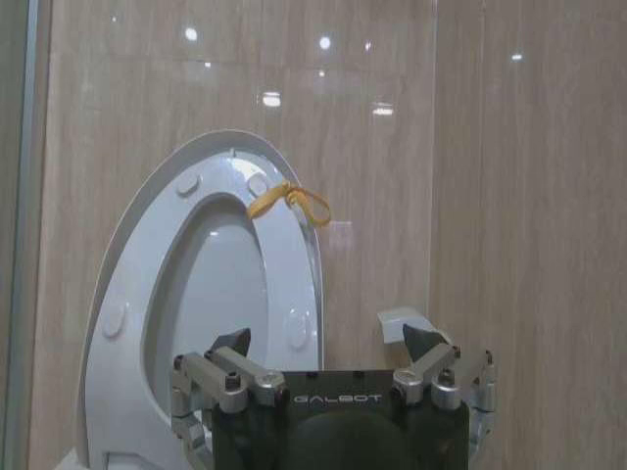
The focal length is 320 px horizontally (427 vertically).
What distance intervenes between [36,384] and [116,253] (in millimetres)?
362

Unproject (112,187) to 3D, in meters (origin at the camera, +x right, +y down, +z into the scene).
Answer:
(-0.463, -0.091, 0.715)

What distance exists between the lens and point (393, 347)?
652 millimetres

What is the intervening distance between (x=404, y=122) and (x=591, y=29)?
414mm

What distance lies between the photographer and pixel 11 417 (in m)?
0.666

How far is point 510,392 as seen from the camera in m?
0.389

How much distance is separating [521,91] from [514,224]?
0.418 feet

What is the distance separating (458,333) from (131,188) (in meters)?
0.717

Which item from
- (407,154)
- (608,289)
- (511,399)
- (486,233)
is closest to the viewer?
(608,289)

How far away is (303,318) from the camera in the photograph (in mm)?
494

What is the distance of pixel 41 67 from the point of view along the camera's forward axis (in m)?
0.759

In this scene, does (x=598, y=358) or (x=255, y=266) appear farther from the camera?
(x=255, y=266)

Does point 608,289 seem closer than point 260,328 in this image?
Yes

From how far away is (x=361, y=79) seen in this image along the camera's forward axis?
2.353ft

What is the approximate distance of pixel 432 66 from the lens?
70.8 centimetres

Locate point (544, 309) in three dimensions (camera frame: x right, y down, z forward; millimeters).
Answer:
(247, 56, 337)

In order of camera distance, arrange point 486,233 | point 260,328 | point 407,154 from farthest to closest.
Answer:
1. point 407,154
2. point 260,328
3. point 486,233

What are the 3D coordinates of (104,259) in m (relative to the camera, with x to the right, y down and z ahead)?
(-0.355, 0.024, 0.528)

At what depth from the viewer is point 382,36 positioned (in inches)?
28.57

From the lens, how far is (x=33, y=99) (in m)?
0.742

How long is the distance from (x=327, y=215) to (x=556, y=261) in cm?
43.8

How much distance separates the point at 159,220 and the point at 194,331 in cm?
16.0

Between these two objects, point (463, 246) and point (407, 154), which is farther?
point (407, 154)
